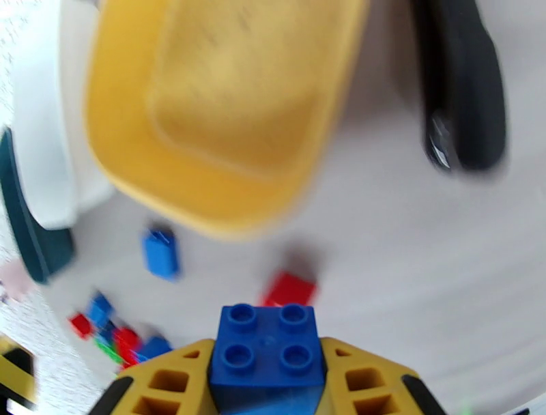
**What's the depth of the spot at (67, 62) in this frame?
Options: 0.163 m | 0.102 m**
0.163 m

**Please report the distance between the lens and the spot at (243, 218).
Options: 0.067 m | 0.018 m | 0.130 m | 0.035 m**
0.130 m

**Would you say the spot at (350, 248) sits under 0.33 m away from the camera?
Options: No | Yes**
Yes

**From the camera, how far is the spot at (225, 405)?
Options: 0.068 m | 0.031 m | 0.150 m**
0.068 m

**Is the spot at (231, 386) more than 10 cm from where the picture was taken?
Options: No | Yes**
No

